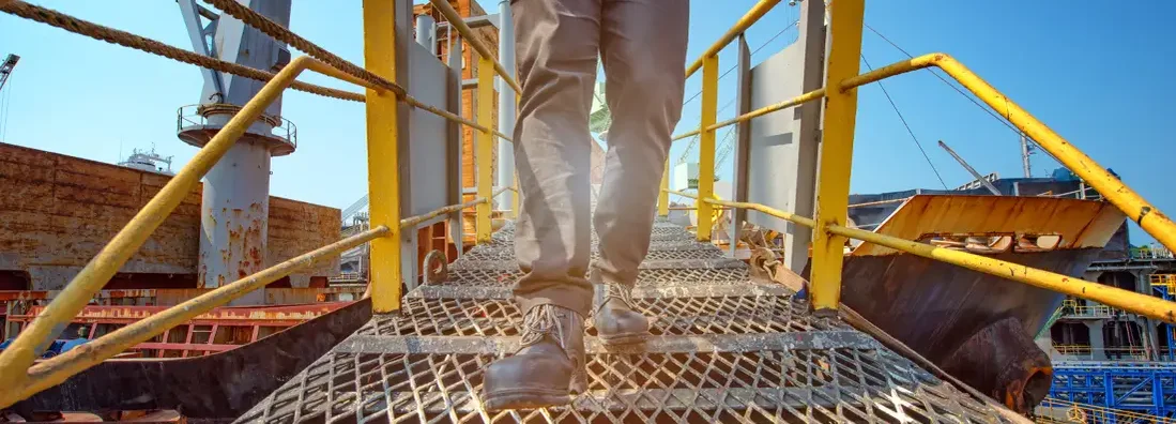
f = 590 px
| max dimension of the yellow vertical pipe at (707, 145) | 3 ft |
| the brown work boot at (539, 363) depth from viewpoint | 4 ft |
